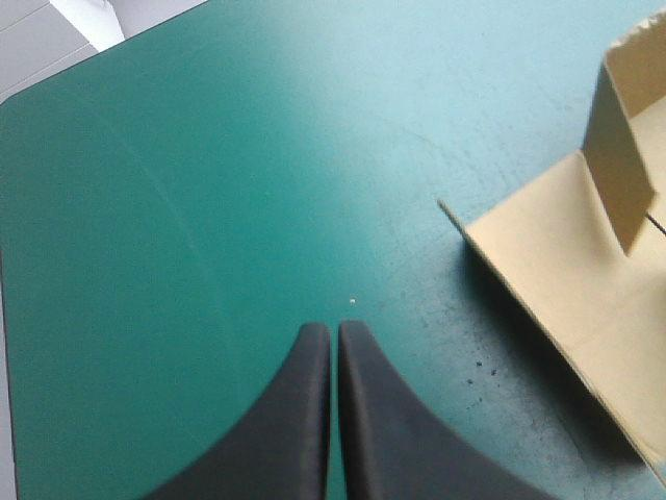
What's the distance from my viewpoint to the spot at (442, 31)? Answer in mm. ~428 millimetres.
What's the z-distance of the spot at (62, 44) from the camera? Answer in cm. ~113.3 centimetres.
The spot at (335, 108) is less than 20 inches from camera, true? Yes.
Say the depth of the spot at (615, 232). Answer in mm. ~340 millimetres.
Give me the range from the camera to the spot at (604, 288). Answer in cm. ~33.3 centimetres.
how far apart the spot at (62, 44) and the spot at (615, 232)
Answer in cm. ~117.2 centimetres.
